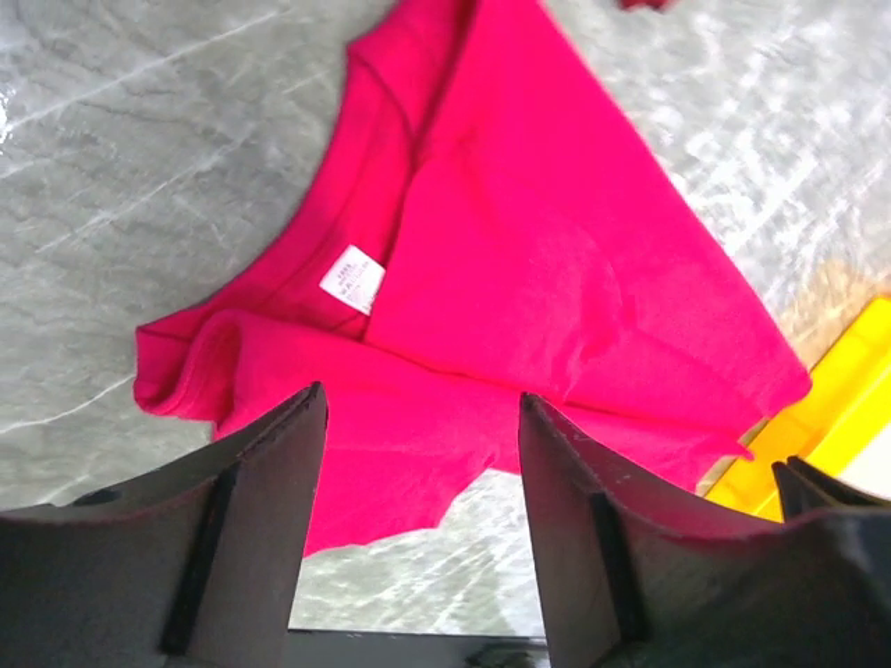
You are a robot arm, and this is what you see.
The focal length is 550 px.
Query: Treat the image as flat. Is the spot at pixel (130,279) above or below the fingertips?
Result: above
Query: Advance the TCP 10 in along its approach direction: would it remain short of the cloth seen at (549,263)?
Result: nope
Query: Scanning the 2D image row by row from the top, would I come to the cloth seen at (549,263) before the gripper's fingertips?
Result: yep
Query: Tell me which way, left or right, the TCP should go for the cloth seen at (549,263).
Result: right
